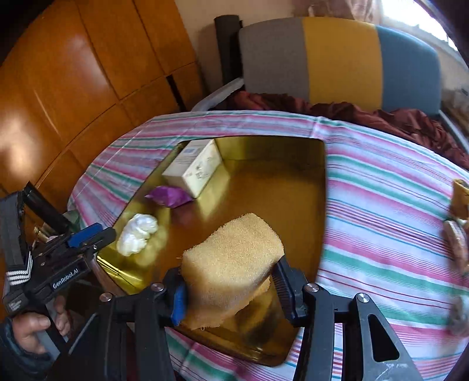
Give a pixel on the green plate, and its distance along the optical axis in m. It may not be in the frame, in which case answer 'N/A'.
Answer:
N/A
Where in the image can you see the cream carton? It may not be in the frame, in which case answer 'N/A'.
Answer:
x=193, y=170
Point to a purple pouch, then give the depth in m. It may not be in the frame, in which case answer 'N/A'.
Answer:
x=170, y=197, 0.26 m
